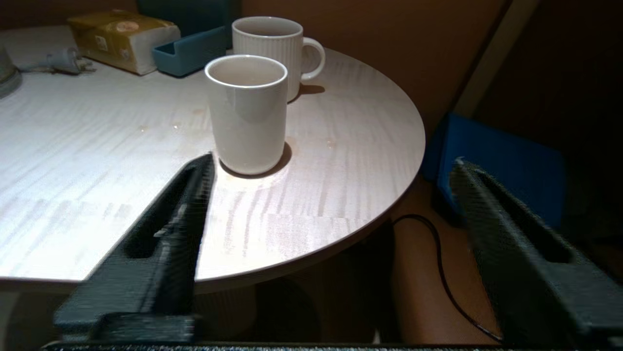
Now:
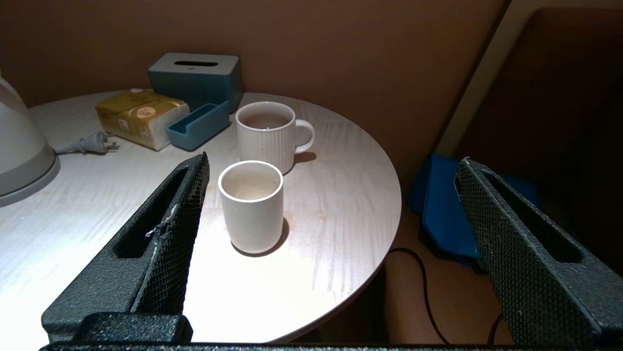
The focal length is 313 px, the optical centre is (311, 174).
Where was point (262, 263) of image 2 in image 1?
[258, 185]
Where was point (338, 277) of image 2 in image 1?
[351, 204]
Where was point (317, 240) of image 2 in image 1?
[325, 166]
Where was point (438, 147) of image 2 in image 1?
[455, 110]
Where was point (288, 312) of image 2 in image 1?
[288, 238]
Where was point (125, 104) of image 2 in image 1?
[104, 18]
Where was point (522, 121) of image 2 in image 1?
[553, 77]
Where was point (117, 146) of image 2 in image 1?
[93, 68]
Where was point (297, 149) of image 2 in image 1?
[303, 75]
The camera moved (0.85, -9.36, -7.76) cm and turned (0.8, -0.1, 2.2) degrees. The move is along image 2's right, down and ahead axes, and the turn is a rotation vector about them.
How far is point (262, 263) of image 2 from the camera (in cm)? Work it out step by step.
Match in image 1: (258, 185)
Lens distortion: small
With the camera's turn undone = (258, 185) rotated by (-0.8, 0.1, -2.2) degrees = (259, 191)
Parallax in y = 191 - 263 = -72 px
Pixels from centre = 191 - 174 = 17 px
Depth = (focal length * move down - pixels from centre * move ahead) / parallax = (313 * (-9.36) - 17 * (-7.76)) / (-72) = (-2929.68 - (-131.92)) / (-72) = -2797.76 / (-72) = 38.9 cm
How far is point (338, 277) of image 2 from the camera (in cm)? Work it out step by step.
Match in image 1: (351, 204)
Lens distortion: small
With the camera's turn undone = (351, 204) rotated by (-0.8, 0.1, -2.2) degrees = (353, 207)
Parallax in y = 207 - 277 = -70 px
Pixels from centre = 207 - 174 = 33 px
Depth = (focal length * move down - pixels from centre * move ahead) / parallax = (313 * (-9.36) - 33 * (-7.76)) / (-70) = (-2929.68 - (-256.08)) / (-70) = -2673.6 / (-70) = 38.2 cm
